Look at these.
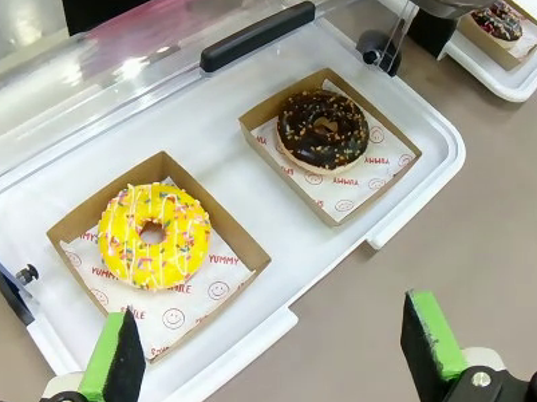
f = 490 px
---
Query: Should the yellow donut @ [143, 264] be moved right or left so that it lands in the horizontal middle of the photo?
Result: right
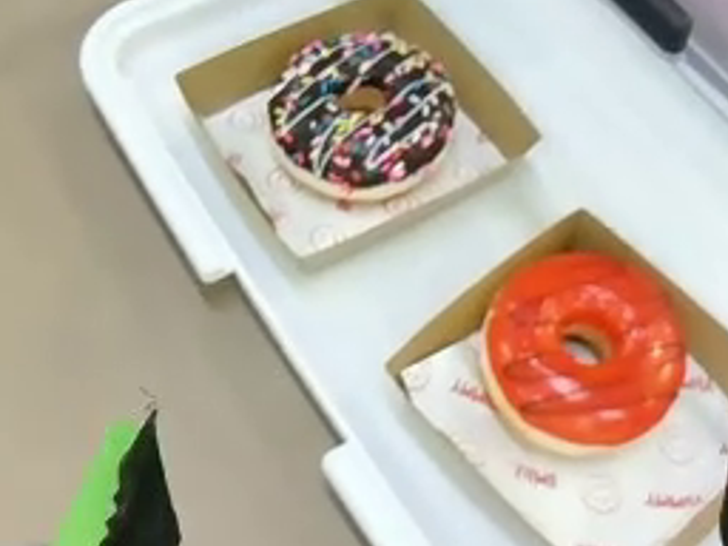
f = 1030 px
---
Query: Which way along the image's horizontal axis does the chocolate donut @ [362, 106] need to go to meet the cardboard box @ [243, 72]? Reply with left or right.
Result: left
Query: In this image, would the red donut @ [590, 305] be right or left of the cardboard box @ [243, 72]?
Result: right
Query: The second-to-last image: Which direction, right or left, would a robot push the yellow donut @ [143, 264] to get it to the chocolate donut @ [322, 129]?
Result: right
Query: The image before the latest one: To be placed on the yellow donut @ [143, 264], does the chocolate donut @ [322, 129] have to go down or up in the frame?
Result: down
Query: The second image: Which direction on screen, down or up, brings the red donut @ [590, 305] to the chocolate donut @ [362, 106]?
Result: up
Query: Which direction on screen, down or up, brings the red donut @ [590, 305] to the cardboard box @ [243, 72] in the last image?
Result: up
